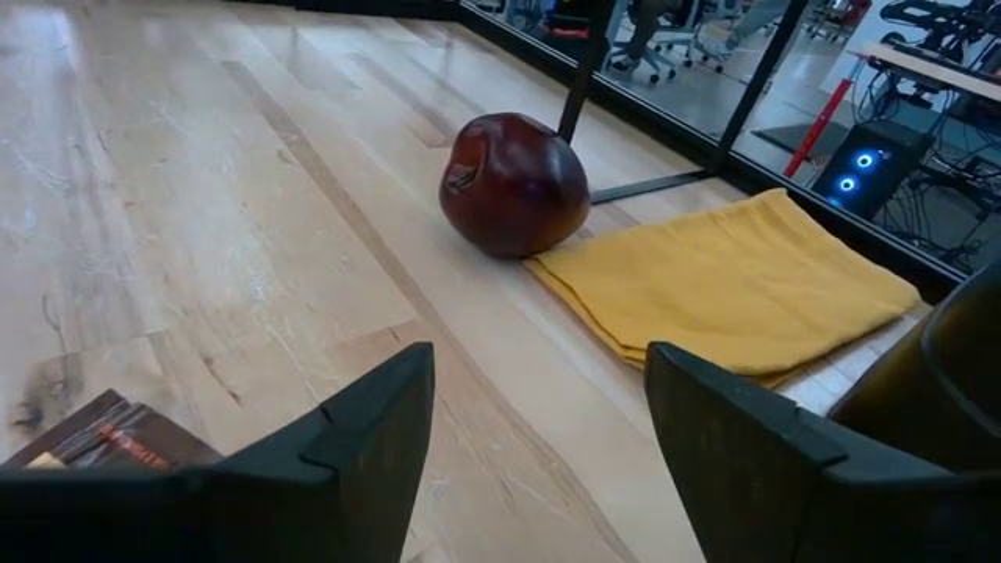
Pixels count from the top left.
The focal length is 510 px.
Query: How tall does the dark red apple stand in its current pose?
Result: ~2.5 inches
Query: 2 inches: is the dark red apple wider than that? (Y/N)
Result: Y
